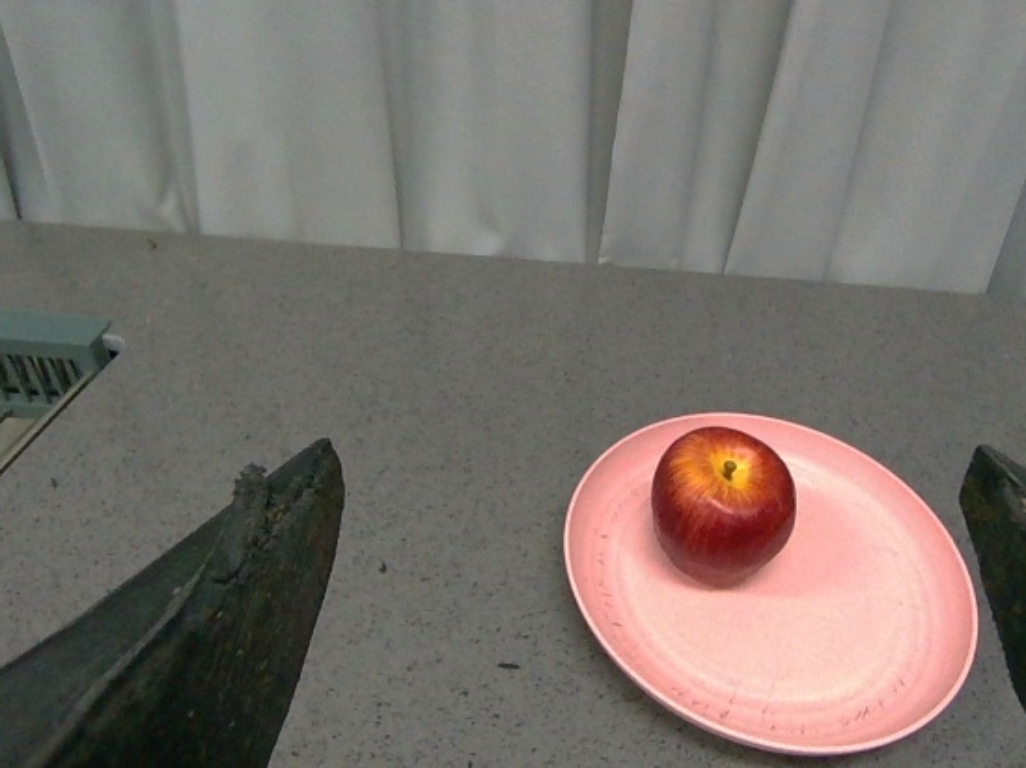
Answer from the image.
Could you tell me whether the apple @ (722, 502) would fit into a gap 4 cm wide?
no

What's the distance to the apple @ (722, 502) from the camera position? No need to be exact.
39 cm

